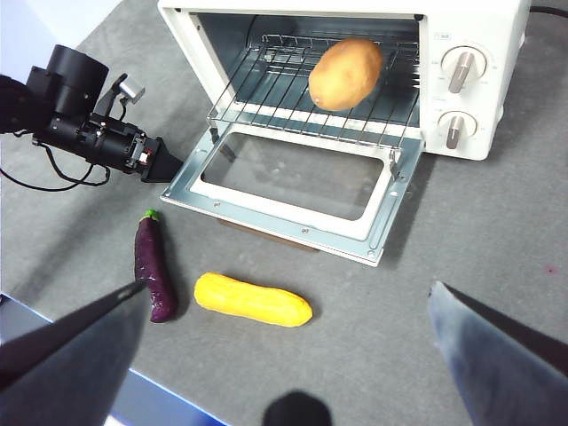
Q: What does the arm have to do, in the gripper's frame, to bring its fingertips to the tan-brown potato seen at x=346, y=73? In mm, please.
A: Right: 57 millimetres, up: 56 millimetres, forward: 317 millimetres.
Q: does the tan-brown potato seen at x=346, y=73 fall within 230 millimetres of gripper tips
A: No.
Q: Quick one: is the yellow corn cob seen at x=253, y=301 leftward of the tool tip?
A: Yes.
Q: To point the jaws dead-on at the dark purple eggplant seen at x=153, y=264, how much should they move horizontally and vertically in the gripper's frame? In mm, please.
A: Left: 160 millimetres, down: 155 millimetres.
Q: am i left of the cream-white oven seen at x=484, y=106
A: Yes.
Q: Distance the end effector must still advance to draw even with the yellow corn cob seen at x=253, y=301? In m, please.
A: 0.236 metres.
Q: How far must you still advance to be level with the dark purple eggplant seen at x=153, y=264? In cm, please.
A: 29.9 centimetres.
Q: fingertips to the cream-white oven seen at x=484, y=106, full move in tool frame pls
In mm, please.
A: Right: 182 millimetres, up: 28 millimetres, forward: 271 millimetres.
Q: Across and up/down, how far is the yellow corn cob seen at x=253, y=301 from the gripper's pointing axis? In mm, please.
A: Left: 38 millimetres, down: 163 millimetres.
